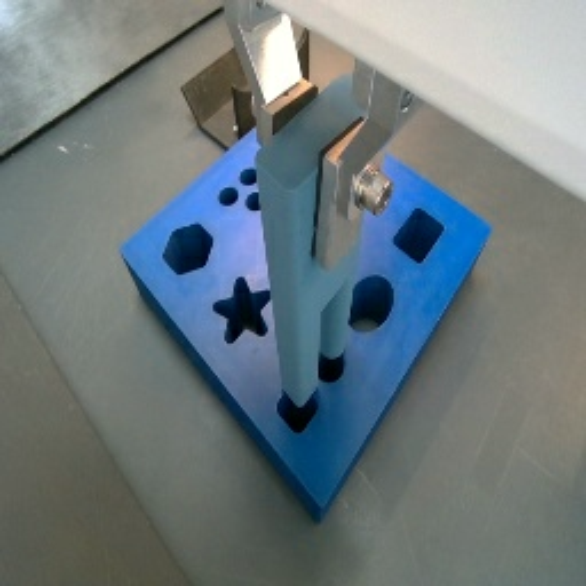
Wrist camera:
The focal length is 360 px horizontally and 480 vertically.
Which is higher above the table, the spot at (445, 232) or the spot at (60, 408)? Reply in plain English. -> Of the spot at (445, 232) and the spot at (60, 408), the spot at (445, 232) is higher.
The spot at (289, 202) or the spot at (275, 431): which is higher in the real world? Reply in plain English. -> The one that's higher is the spot at (289, 202).
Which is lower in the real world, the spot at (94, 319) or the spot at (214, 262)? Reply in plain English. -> Of the spot at (94, 319) and the spot at (214, 262), the spot at (94, 319) is lower.
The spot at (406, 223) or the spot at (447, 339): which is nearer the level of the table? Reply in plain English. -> The one that's lower is the spot at (447, 339).
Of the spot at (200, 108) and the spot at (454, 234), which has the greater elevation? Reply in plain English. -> Of the spot at (200, 108) and the spot at (454, 234), the spot at (454, 234) is higher.
